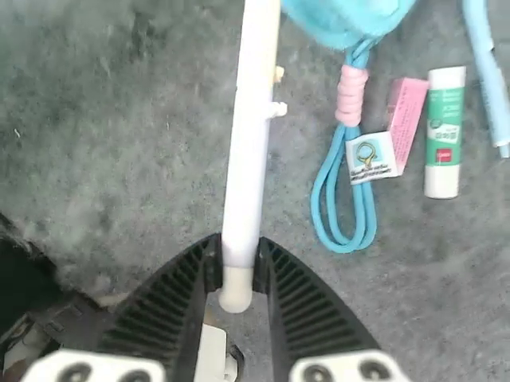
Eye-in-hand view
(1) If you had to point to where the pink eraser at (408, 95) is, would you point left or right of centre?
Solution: right
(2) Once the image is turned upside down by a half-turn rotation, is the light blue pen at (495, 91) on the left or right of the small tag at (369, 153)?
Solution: left
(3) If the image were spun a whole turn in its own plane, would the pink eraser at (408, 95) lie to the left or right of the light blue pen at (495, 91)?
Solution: left
